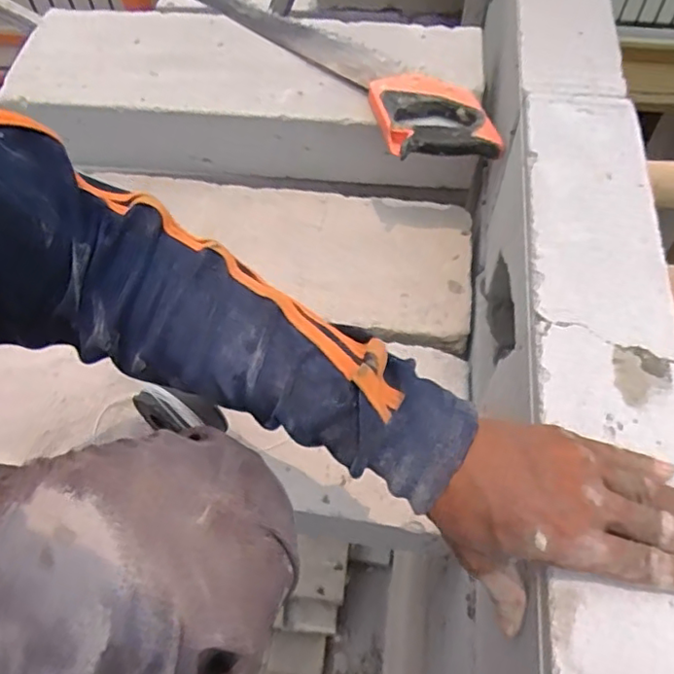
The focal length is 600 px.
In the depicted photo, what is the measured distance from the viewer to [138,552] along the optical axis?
0.847 ft

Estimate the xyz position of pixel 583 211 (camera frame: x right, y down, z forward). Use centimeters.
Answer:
(19.9, -10.1, 48.9)

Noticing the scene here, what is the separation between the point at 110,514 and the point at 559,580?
9.26 inches

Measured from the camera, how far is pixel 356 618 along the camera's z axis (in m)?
2.517

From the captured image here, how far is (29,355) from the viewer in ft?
2.179

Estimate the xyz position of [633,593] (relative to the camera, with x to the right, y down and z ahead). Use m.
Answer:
(0.158, 0.137, 0.324)

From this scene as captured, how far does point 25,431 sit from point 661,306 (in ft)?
1.942

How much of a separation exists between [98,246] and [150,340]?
0.058 meters

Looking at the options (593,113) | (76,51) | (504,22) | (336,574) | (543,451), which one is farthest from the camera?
(336,574)

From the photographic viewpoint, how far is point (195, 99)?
73.7cm

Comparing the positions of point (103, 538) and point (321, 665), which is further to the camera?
point (321, 665)

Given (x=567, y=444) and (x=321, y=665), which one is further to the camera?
(x=321, y=665)

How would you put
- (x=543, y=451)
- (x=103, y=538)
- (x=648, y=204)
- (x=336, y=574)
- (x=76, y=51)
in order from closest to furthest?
(x=103, y=538), (x=543, y=451), (x=648, y=204), (x=76, y=51), (x=336, y=574)

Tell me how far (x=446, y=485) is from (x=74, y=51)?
0.776 meters

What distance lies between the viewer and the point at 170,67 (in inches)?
30.20

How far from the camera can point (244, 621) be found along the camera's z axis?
26.3cm

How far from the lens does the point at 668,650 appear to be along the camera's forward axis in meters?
0.309

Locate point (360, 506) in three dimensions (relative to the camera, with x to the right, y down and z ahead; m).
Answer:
(0.022, 0.162, 0.576)

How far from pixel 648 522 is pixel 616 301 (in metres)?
0.172

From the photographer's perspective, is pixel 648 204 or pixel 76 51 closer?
pixel 648 204

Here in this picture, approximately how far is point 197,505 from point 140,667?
7.4 cm

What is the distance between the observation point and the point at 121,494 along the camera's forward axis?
0.895 feet

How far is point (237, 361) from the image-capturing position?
33.4 cm
